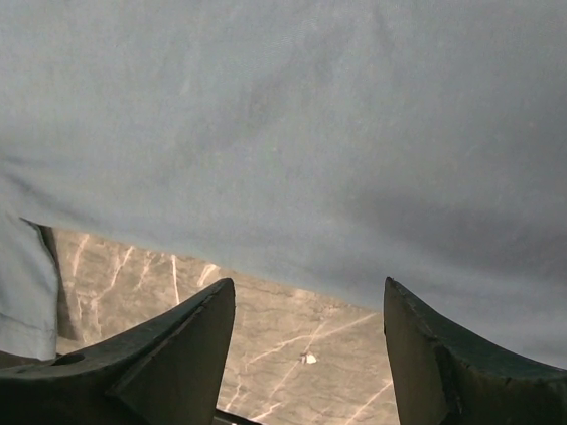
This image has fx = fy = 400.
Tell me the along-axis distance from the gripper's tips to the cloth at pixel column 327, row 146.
That'd be 7.3 cm.
